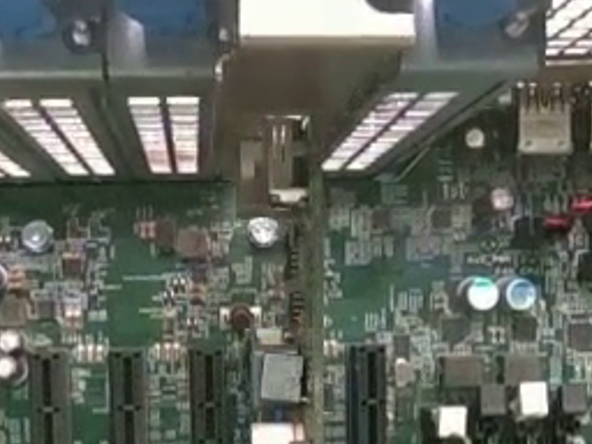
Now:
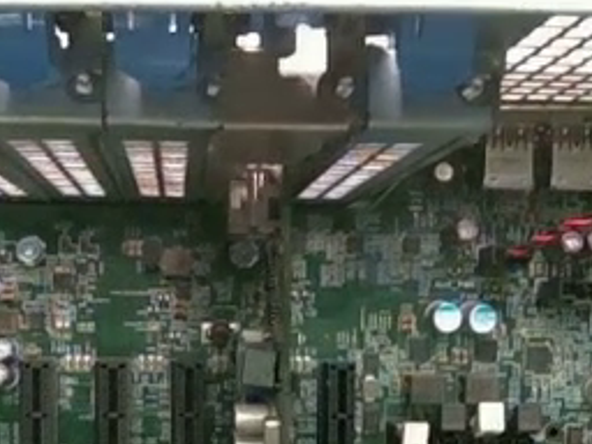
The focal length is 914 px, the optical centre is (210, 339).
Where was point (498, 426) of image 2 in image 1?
[541, 409]
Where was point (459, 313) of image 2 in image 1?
[494, 289]
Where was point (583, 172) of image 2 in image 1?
out of view
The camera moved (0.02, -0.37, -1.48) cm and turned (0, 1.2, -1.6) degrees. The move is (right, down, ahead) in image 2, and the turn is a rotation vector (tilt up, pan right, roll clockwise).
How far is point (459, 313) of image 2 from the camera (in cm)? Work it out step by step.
Same point in image 1: (494, 289)
Lens distortion: small
With the camera's turn undone = (494, 289) rotated by (0, -1.2, 1.6) degrees = (474, 297)
Shift in y = 297 - 313 = -16 px
Pixels from centre = 297 - 339 = -42 px
Depth = (focal length × move down - pixels from centre × move ahead) / shift = (914 × (-0.37) - (-42) × (-1.48)) / (-16) = (-338.18 - 62.16) / (-16) = -400.34 / (-16) = 25.0 cm
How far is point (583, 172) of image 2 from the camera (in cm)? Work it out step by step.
Same point in image 1: out of view, so can't triangulate
Estimated depth ≈ 23.6 cm
